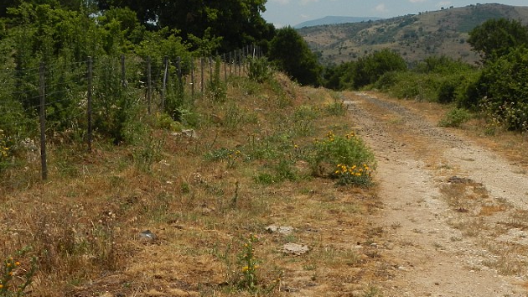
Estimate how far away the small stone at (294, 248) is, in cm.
627.0
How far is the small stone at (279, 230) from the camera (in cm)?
693.8
